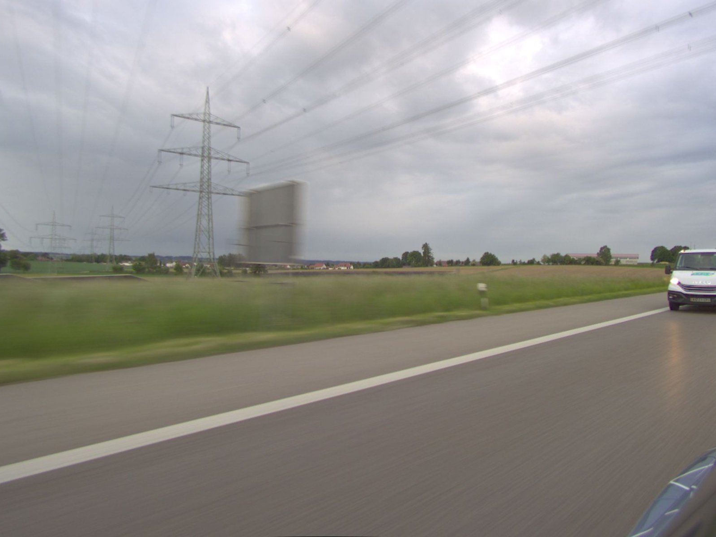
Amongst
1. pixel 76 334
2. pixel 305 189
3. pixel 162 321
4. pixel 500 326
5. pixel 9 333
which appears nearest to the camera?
pixel 9 333

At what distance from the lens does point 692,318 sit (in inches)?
536

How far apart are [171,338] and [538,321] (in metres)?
9.57

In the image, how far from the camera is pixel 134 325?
29.6ft

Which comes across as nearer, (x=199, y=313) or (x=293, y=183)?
(x=199, y=313)

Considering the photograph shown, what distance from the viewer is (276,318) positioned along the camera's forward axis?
11.2 meters

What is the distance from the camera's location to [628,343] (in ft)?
29.6

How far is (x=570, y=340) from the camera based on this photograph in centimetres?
944

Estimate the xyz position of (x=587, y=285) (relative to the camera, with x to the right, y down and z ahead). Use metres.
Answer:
(13.26, 0.96, 26.85)

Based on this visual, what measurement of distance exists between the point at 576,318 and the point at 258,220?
967 cm

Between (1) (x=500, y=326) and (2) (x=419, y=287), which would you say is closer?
(1) (x=500, y=326)

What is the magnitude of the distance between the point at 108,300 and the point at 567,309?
14.9 metres

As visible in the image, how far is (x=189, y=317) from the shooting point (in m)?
9.52

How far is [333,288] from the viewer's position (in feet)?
46.4

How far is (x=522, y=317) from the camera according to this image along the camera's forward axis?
13.5 meters

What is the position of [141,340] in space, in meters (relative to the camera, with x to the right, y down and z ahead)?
(-4.34, 1.39, 8.65)

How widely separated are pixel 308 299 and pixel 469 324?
4.72 m

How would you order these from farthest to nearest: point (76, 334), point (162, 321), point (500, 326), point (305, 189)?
point (500, 326) → point (305, 189) → point (162, 321) → point (76, 334)

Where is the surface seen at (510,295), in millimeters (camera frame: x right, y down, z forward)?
(6658, 1138, 19992)

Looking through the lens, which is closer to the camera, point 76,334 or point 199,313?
point 76,334

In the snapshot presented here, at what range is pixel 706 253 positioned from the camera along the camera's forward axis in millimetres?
17144

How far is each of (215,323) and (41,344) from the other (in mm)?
3290

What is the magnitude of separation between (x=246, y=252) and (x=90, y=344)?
5269 millimetres
